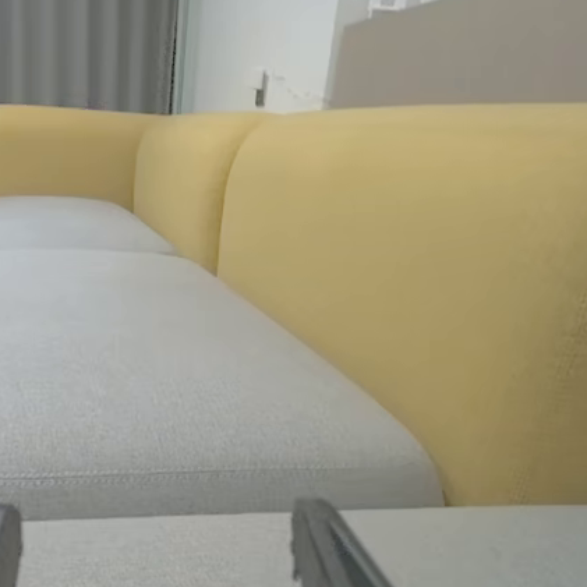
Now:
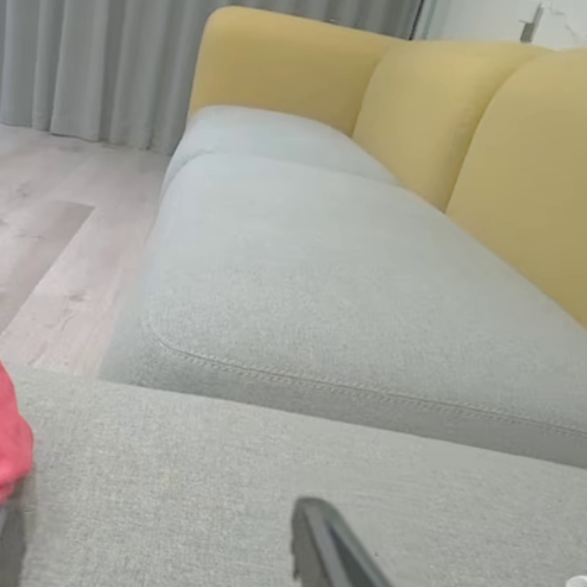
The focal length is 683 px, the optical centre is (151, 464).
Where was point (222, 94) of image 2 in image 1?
[1, 186]
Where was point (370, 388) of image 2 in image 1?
[130, 473]
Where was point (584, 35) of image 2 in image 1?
[304, 96]
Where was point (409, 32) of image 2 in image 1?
[167, 105]
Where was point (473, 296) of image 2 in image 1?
[223, 359]
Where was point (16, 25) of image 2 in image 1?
out of view
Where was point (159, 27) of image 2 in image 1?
out of view
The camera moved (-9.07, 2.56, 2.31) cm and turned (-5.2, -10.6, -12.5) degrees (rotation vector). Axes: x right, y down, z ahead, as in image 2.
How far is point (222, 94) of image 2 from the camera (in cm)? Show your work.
In image 1: (1, 186)
Lens distortion: small
Without the rotation = (1, 186) rotated by (5.2, 10.6, 12.5) degrees = (197, 103)
Parallax in x = 197 - 222 = -25 px
Pixels from centre = 197 - 151 = 46 px
Depth = (focal length * move right - pixels from centre * move ahead) / parallax = (683 * (-9.07) - 46 * 2.31) / (-25) = (-6194.81 - 106.26) / (-25) = -6301.07 / (-25) = 252.0 cm
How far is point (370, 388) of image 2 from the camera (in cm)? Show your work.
In image 1: (130, 473)
Lens distortion: small
Without the rotation = (130, 473) rotated by (5.2, 10.6, 12.5) degrees = (262, 420)
Parallax in x = 262 - 370 = -108 px
Pixels from centre = 262 - 151 = 111 px
Depth = (focal length * move right - pixels from centre * move ahead) / parallax = (683 * (-9.07) - 111 * 2.31) / (-108) = (-6194.81 - 256.41) / (-108) = -6451.22 / (-108) = 59.7 cm
